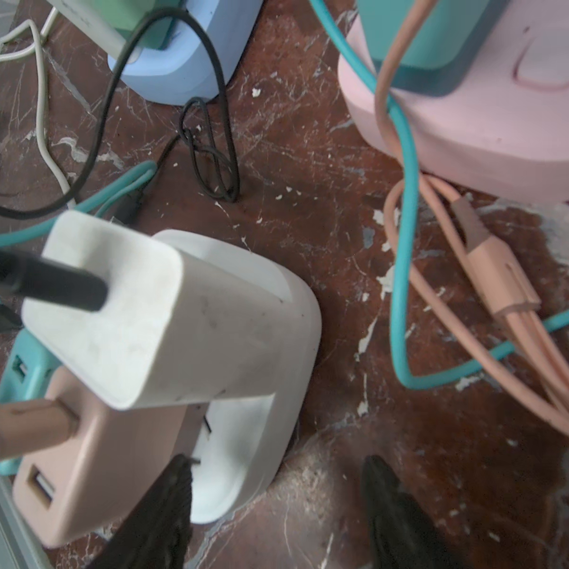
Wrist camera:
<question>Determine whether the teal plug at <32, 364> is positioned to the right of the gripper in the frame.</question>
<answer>nope</answer>
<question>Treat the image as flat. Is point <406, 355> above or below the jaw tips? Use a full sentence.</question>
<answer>In the image, point <406, 355> is above the jaw tips.</answer>
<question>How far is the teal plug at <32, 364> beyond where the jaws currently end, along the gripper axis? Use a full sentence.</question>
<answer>The axial distance from the jaws to the teal plug at <32, 364> is 0.7in.</answer>
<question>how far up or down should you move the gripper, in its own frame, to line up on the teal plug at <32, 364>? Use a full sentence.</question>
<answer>For the arm to point straight at the teal plug at <32, 364>, its up/down shift in the gripper's own frame is 0.9in up.</answer>
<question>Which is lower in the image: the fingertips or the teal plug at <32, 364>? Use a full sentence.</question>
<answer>In the image, the fingertips appear lower than the teal plug at <32, 364>.</answer>
